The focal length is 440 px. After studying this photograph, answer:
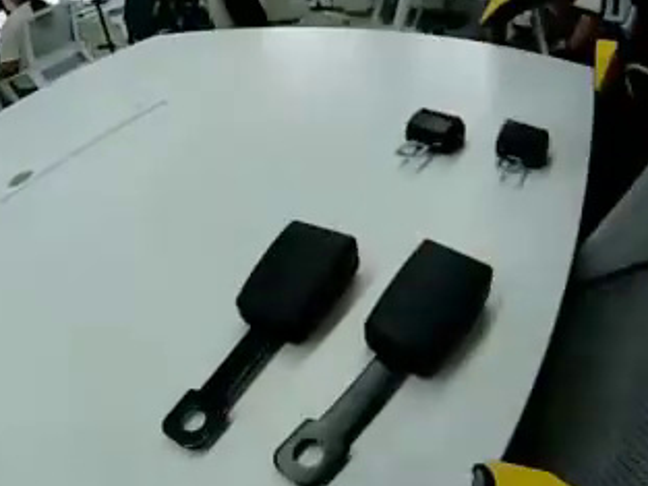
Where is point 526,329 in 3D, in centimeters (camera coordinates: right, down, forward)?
(11.9, 4.7, 23.1)

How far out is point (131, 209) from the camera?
0.364 m

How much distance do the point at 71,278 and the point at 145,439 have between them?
0.168 m

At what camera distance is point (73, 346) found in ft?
0.820

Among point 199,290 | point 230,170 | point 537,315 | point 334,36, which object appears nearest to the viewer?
point 537,315

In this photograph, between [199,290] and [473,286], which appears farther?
[199,290]

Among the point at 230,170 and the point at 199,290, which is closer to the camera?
the point at 199,290

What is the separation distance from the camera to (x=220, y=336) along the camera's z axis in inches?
9.85

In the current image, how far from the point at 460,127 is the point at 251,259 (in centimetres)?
23.0

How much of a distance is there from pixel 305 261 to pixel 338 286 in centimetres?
2.6

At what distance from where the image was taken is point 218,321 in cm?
25.9

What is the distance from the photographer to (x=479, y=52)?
578 mm

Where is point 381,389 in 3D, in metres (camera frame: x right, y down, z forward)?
(0.031, 0.073, 0.212)

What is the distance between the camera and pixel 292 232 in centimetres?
26.6

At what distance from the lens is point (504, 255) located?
276 millimetres

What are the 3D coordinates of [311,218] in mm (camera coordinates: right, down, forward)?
(-9, -18, 326)

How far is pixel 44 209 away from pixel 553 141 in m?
0.519

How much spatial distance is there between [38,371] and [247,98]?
0.403 meters

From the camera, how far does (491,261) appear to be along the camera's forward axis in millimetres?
273

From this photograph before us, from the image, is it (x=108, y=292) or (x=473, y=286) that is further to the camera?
(x=108, y=292)

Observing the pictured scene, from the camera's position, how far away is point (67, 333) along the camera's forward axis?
25.9cm

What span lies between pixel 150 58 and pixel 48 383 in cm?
74.9

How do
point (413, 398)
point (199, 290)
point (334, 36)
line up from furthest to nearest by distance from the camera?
point (334, 36), point (199, 290), point (413, 398)
